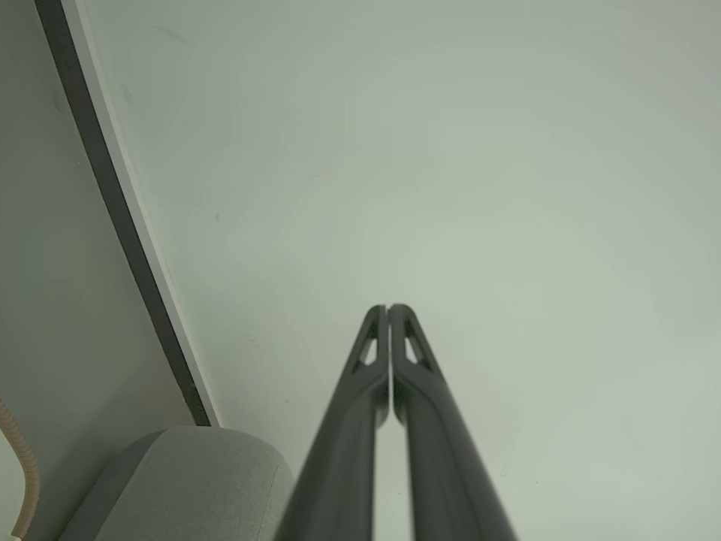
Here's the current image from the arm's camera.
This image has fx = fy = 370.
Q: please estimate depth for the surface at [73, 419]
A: Maybe 60.0 cm.
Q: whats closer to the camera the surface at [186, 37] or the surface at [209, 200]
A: The surface at [186, 37], by the look of it.
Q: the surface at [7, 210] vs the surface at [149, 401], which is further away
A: The surface at [149, 401] sits farther back.
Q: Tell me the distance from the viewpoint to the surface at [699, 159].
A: The camera is 55.5 cm from the surface at [699, 159].
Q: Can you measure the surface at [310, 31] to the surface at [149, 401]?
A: Around 77.3 cm.
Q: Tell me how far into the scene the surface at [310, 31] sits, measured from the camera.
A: I'd estimate 52.9 cm.
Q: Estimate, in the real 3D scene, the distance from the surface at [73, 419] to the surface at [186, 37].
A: It comes to 62.5 cm.
